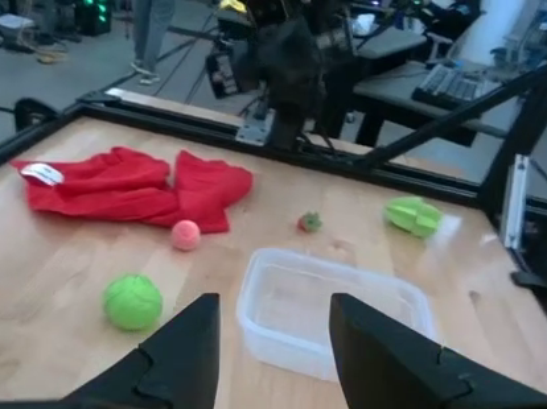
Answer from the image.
Query: After a horizontal flip of this frame, like a selfie preview, where would the green ball appear: left or right? Format: JSON
Result: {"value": "right"}
Query: To centre the red cloth @ (x=131, y=188), which direction would be productive to pan, right or left? Format: JSON
Result: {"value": "left"}
